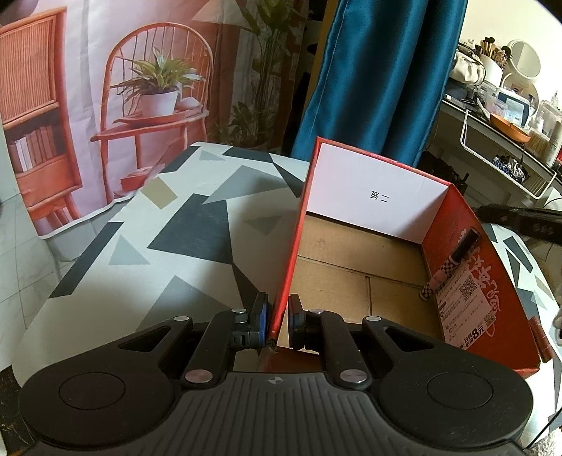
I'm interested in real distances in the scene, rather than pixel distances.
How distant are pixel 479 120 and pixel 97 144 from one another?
1.219 meters

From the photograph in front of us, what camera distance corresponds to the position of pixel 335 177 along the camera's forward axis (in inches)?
13.14

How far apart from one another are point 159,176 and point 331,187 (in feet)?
0.945

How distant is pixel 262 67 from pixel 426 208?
0.959 m

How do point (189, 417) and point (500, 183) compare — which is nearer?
point (189, 417)

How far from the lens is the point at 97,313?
0.212 metres

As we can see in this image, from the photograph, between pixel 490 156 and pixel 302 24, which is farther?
pixel 302 24

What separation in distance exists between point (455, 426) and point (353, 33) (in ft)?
1.769

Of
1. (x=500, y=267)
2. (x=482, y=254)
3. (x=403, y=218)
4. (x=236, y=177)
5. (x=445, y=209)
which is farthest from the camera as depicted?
(x=236, y=177)

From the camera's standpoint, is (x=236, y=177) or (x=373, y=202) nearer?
(x=373, y=202)

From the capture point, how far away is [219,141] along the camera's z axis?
109.3 cm

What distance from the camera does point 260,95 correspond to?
3.410 ft

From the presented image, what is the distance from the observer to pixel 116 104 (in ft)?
2.098

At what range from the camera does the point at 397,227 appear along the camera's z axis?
0.364 metres

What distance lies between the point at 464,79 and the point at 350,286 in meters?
0.770

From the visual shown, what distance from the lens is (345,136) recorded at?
1.748 ft

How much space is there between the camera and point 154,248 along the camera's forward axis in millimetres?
295

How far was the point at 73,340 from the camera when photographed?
182mm

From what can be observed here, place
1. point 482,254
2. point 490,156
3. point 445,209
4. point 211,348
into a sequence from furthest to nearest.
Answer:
point 490,156, point 445,209, point 482,254, point 211,348

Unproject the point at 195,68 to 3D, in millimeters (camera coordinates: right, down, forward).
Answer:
(-305, -600, 779)

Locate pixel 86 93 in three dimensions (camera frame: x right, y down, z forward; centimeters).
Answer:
(-56.9, -42.0, 53.3)

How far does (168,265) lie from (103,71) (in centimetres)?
70.1

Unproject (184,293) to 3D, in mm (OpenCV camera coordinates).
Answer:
(-98, 59, 256)
